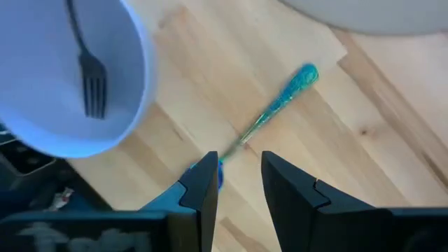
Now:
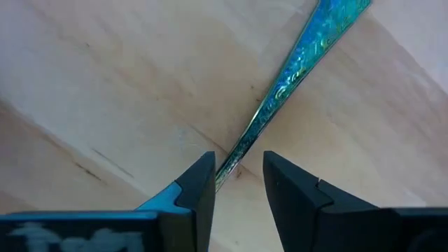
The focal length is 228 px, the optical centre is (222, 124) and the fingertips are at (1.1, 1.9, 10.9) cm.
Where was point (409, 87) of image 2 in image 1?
[330, 122]
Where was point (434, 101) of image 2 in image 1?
[342, 131]
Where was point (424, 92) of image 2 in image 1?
[337, 125]
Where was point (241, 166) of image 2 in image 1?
[247, 145]
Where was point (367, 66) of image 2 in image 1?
[311, 110]
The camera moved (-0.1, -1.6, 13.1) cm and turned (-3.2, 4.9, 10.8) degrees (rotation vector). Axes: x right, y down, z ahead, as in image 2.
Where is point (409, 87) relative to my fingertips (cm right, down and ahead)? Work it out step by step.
Match in image 1: (330, 122)
Lens distortion: small
With the camera's turn undone = (330, 122) rotated by (3.2, -4.9, -10.8) degrees = (304, 92)
Disparity in x = 304 - 409 = -105 px
Pixels from centre = 304 - 222 = 82 px
Depth = (focal length * move right - pixels from centre * move ahead) / disparity = (228 * (-0.1) - 82 * 13.1) / (-105) = (-22.8 - 1074.2) / (-105) = -1097 / (-105) = 10.4 cm
Right of the camera = (x - centre x) * depth / focal length = (409 - 222) * 10.4 / 228 = 8.5 cm
Down from the camera = (y - centre y) * depth / focal length = (87 - 124) * 10.4 / 228 = -1.7 cm
From the fingertips = (right, down, depth) - fingertips = (8.5, -1.7, 10.4) - (1.1, 1.9, 10.9) = (7.4, -3.6, -0.5) cm
Between the fingers? no
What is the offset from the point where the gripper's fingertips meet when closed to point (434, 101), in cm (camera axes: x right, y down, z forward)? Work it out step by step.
Match in image 1: (342, 131)
Lens distortion: small
With the camera's turn undone = (342, 131) rotated by (3.2, -4.9, -10.8) degrees = (317, 98)
Disparity in x = 317 - 434 = -117 px
Pixels from centre = 317 - 222 = 95 px
Depth = (focal length * move right - pixels from centre * move ahead) / disparity = (228 * (-0.1) - 95 * 13.1) / (-117) = (-22.8 - 1244.5) / (-117) = -1267.3 / (-117) = 10.8 cm
Right of the camera ≈ 10.2 cm
Down from the camera ≈ -1.1 cm
From the fingertips = (right, down, depth) - fingertips = (10.2, -1.1, 10.8) - (1.1, 1.9, 10.9) = (9.1, -3.0, -0.1) cm
Between the fingers? no
